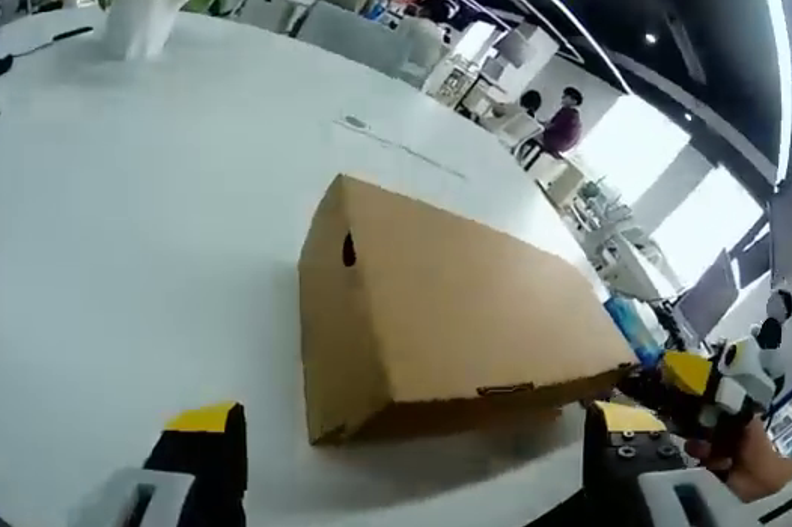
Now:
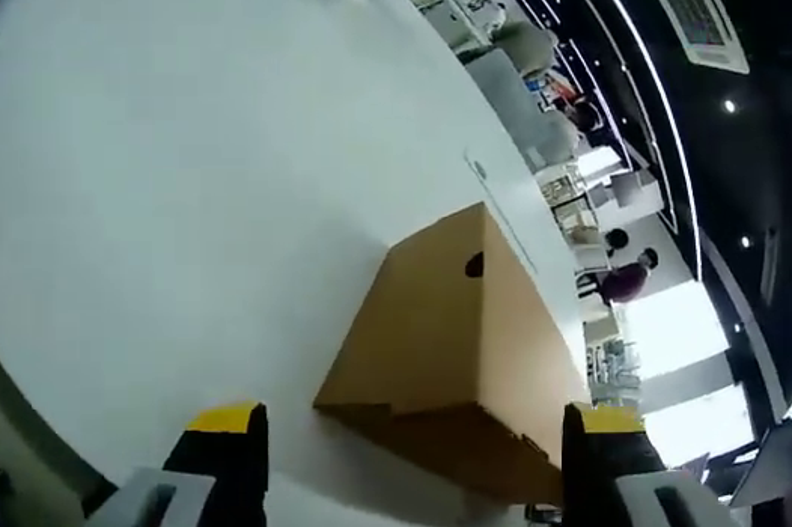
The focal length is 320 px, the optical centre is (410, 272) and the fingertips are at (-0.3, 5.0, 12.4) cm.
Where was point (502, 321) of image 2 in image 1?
[400, 289]
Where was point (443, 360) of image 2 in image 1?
[360, 358]
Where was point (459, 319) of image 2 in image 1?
[355, 315]
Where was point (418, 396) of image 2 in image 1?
[359, 407]
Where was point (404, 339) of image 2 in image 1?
[331, 347]
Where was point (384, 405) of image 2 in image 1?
[343, 420]
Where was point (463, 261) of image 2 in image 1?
[340, 251]
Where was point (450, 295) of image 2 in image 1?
[342, 292]
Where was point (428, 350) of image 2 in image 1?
[348, 351]
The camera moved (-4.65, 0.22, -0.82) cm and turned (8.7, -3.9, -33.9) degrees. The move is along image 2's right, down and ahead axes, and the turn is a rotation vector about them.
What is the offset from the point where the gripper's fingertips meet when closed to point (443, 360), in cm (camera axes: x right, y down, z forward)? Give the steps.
In image 1: (360, 358)
Lens distortion: small
With the camera's turn undone = (360, 358) rotated by (-8.7, 3.9, 33.9) degrees = (324, 370)
Disparity in x = 324 - 443 = -119 px
Pixels from centre = 324 - 410 = -86 px
Depth = (focal length * move right - pixels from centre * move ahead) / disparity = (320 * (-4.65) - (-86) * (-0.82)) / (-119) = (-1488 - 70.52) / (-119) = -1558.52 / (-119) = 13.1 cm
Right of the camera = (x - centre x) * depth / focal length = (443 - 410) * 13.1 / 320 = 1.4 cm
Down from the camera = (y - centre y) * depth / focal length = (360 - 272) * 13.1 / 320 = 3.6 cm
Offset = (right, down, depth) - fingertips = (1.4, 3.6, 13.1) - (-0.3, 5.0, 12.4) = (1.7, -1.4, 0.7) cm
Between the fingers? maybe
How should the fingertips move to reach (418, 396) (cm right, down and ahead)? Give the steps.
In image 1: (359, 407)
Lens distortion: small
With the camera's turn undone = (359, 407) rotated by (-8.7, 3.9, 33.9) degrees = (293, 413)
Disparity in x = 293 - 418 = -125 px
Pixels from centre = 293 - 410 = -117 px
Depth = (focal length * move right - pixels from centre * move ahead) / disparity = (320 * (-4.65) - (-117) * (-0.82)) / (-125) = (-1488 - 95.94) / (-125) = -1583.94 / (-125) = 12.7 cm
Right of the camera: about 0.4 cm
Down from the camera: about 5.2 cm
Offset = (right, down, depth) - fingertips = (0.4, 5.2, 12.7) - (-0.3, 5.0, 12.4) = (0.7, 0.2, 0.3) cm
Between the fingers? yes
